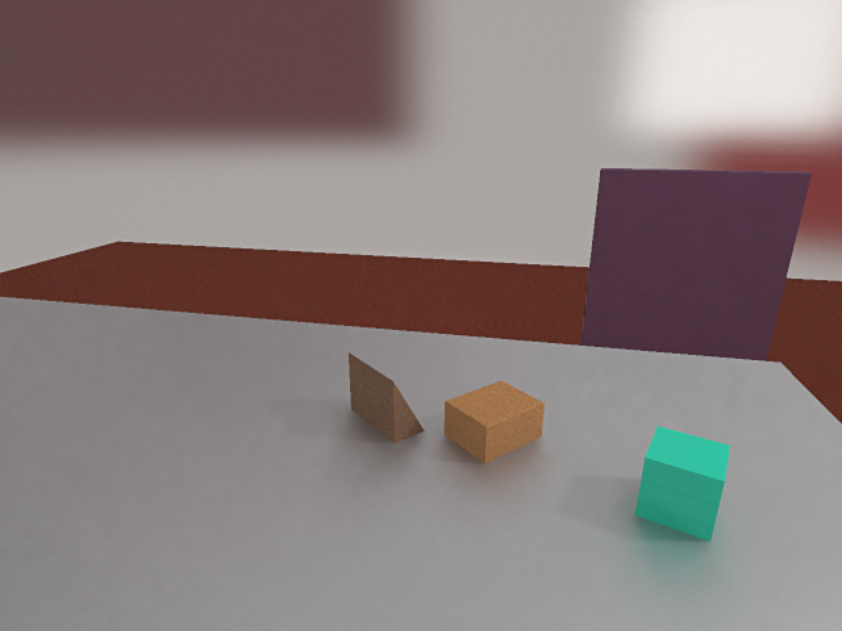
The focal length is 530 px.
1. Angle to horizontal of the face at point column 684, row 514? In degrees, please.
90°
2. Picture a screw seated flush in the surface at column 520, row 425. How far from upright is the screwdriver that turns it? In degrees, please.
90°
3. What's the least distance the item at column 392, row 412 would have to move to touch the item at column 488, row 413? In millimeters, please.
19 millimetres
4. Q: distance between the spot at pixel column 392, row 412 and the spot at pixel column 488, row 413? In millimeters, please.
84 millimetres
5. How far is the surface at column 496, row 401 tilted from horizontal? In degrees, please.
0°
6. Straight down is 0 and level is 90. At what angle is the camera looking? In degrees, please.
70°
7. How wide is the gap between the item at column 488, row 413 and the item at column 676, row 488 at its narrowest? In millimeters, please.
96 millimetres
